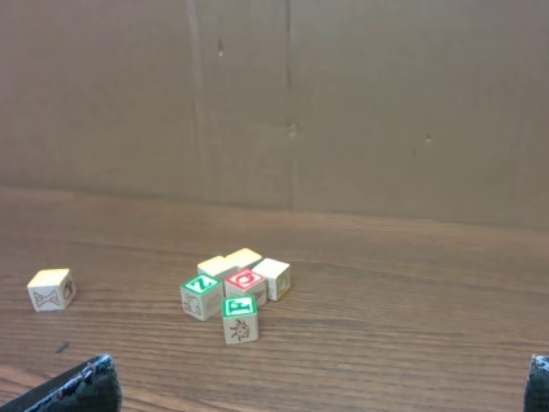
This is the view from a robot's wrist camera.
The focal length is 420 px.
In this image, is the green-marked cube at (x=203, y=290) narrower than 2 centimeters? no
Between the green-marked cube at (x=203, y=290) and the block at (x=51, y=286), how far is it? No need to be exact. Around 15 centimeters, point to point.
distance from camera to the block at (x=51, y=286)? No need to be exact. 41 centimeters from the camera.
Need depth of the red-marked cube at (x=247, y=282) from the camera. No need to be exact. Roughly 42 centimeters from the viewpoint.
